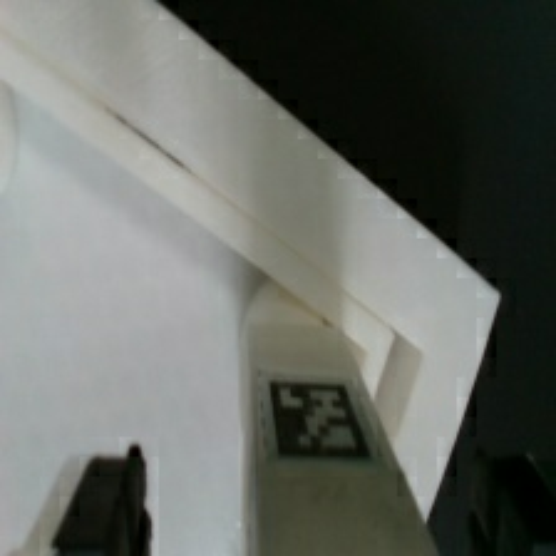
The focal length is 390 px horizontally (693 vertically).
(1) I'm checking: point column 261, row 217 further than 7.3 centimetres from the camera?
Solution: yes
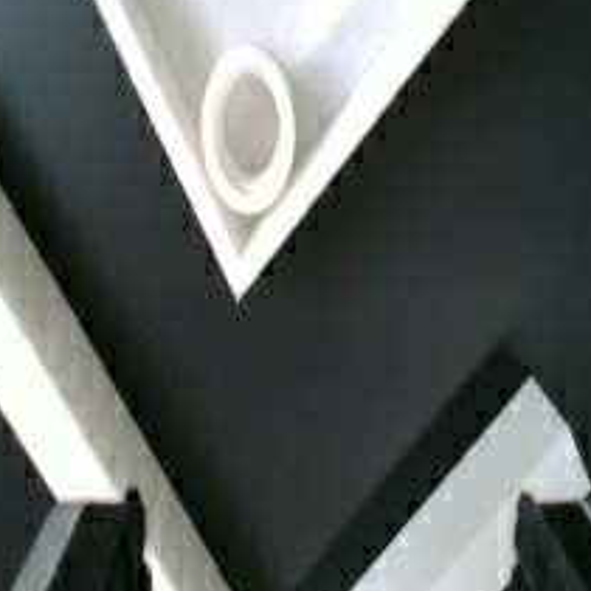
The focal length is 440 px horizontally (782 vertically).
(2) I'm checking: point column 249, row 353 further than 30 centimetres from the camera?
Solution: no
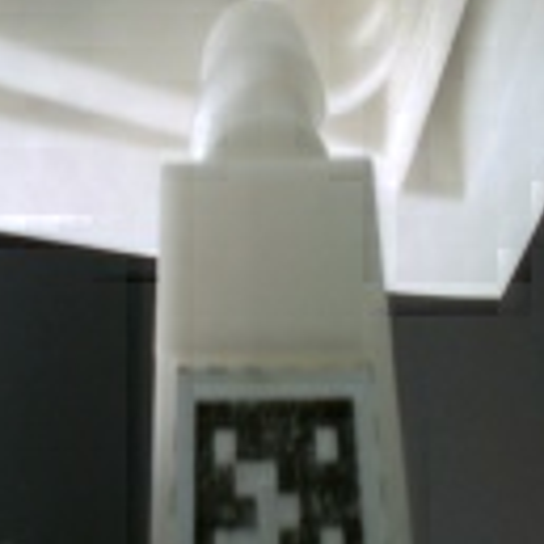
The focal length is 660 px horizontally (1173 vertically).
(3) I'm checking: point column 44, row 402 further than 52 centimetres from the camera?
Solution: no
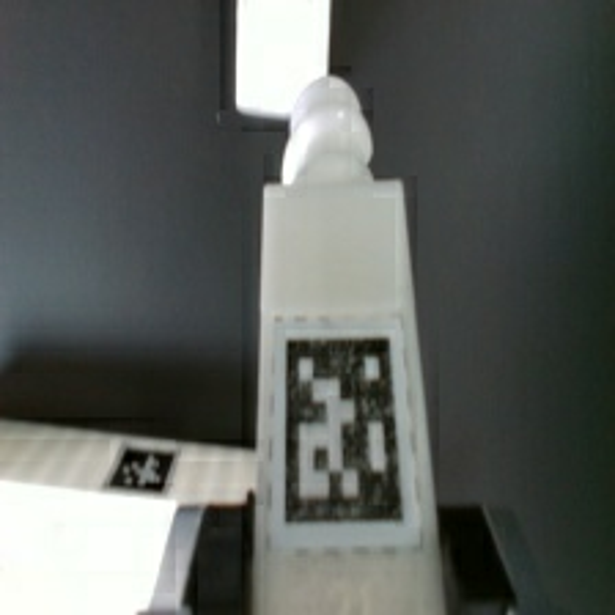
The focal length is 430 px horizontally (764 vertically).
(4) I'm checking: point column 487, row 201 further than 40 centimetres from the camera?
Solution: no
